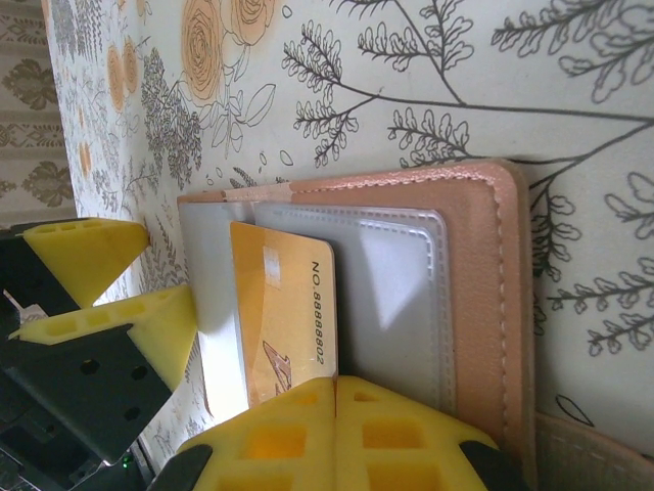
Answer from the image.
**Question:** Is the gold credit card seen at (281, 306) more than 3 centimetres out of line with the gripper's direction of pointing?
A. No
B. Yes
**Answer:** A.

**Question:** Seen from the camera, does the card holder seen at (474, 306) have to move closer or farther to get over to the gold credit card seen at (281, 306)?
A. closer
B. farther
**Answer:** B.

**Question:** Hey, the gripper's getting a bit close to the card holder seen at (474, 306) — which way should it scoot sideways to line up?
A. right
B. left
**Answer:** A.

